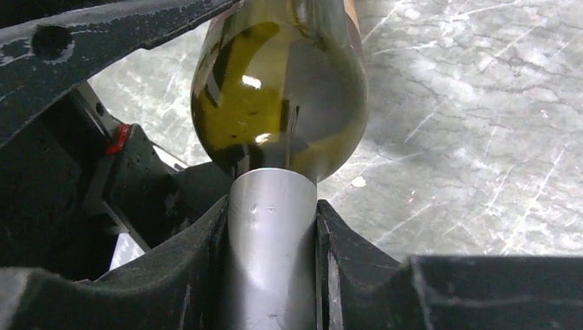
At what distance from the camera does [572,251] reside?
25.4 cm

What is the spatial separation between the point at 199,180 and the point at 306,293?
0.376ft

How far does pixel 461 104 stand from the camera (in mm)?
265

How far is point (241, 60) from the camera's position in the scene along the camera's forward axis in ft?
0.383

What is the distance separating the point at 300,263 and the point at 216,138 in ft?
0.168

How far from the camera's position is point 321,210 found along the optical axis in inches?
4.87

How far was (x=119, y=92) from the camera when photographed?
404 mm

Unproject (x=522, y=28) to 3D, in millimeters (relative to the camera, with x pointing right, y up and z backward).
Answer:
(150, 89, -240)

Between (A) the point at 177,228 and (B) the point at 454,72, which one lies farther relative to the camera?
(B) the point at 454,72

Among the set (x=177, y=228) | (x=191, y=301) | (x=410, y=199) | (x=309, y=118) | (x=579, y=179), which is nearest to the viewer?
(x=191, y=301)

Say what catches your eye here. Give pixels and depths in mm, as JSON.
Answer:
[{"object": "green wine bottle", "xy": [282, 82], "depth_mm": 113}]

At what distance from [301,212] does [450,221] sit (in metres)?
0.216

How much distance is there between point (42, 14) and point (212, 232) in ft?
0.288

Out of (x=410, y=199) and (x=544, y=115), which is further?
(x=410, y=199)

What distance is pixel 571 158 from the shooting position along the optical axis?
0.243 meters

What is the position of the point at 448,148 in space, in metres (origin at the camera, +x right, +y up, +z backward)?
(0.115, 0.012, -0.274)

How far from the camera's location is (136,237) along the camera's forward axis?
0.164 meters

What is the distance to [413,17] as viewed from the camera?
0.874 feet
